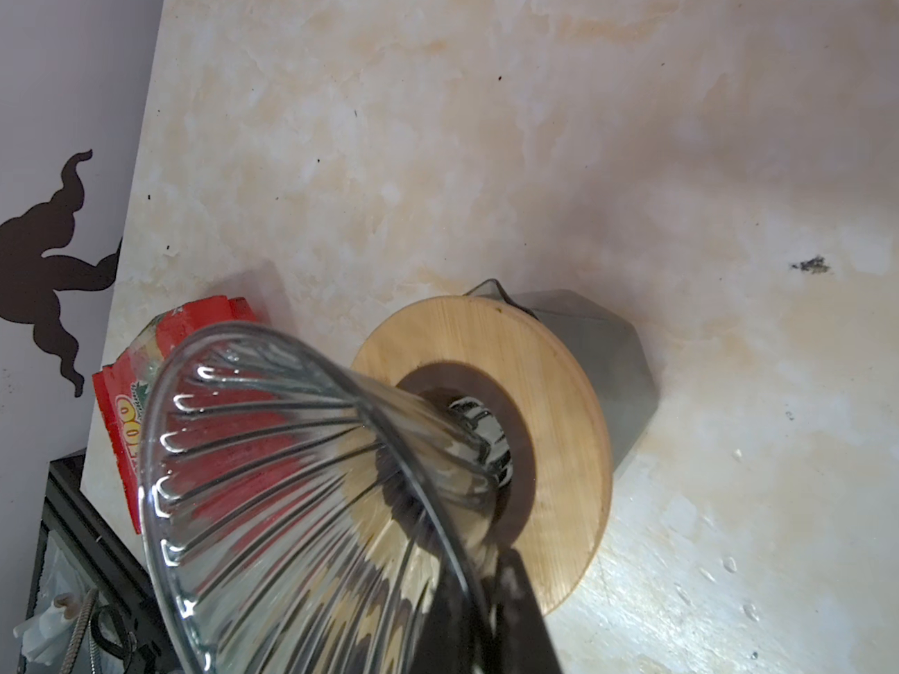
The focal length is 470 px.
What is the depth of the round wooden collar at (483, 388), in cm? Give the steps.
Physical span ~ 8.7 cm
Opposite edges: (417, 303), (600, 538)
Span in pixels = sqrt((600 - 417)**2 + (538 - 303)**2) = 298 px
Depth = focal length * physical span / span in pixels = 470 * 8.7 / 298 = 13.7 cm
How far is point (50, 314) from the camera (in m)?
0.48
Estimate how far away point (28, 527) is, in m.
0.53
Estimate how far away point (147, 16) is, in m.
0.46
